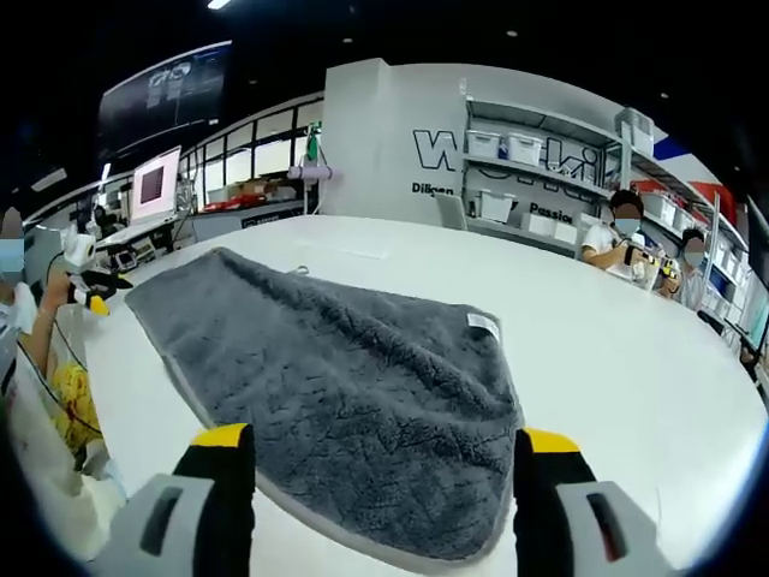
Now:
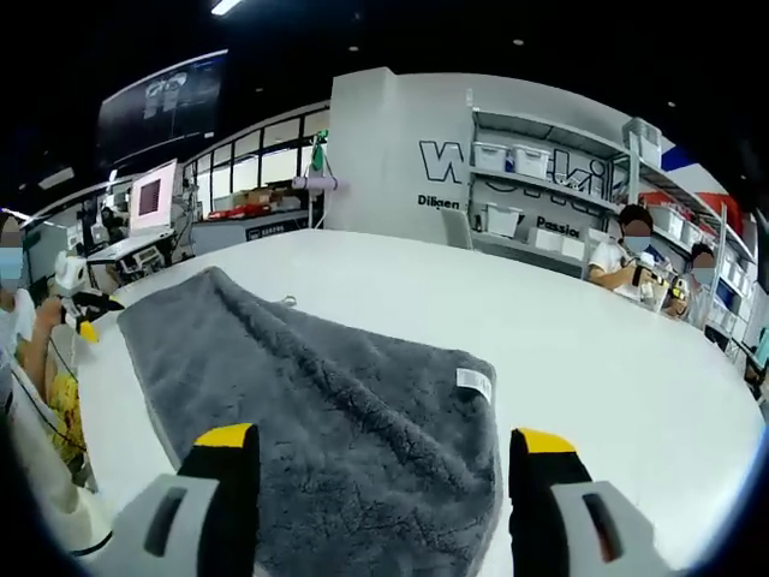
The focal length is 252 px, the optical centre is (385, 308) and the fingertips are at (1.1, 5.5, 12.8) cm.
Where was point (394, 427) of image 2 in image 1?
[418, 357]
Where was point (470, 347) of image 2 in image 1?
[474, 304]
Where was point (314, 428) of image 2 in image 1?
[341, 364]
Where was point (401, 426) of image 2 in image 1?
[425, 355]
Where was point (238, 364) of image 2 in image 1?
[258, 320]
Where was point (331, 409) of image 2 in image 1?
[356, 348]
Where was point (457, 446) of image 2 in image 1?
[475, 376]
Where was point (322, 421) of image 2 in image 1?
[348, 359]
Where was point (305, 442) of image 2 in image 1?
[335, 375]
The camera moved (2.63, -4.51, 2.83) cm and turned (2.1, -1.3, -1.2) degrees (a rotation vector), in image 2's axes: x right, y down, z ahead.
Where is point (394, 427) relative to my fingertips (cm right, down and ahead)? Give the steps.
Match in image 1: (418, 357)
Lens distortion: too large to triangulate
Depth ≈ 19.0 cm
Right of the camera ≈ 0.7 cm
Down from the camera ≈ 9.7 cm
From the fingertips = (right, down, depth) − fingertips = (0.7, 9.7, 19.0) − (1.1, 5.5, 12.8) = (-0.4, 4.2, 6.2) cm
Would the fingertips close on that exact spot? no
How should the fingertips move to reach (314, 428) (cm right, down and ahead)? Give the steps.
Match in image 1: (341, 364)
Lens distortion: too large to triangulate
Depth ≈ 19.4 cm
Right of the camera ≈ -6.2 cm
Down from the camera ≈ 10.3 cm
From the fingertips = (right, down, depth) − fingertips = (-6.2, 10.3, 19.4) − (1.1, 5.5, 12.8) = (-7.3, 4.8, 6.6) cm
Would the fingertips close on that exact spot? no
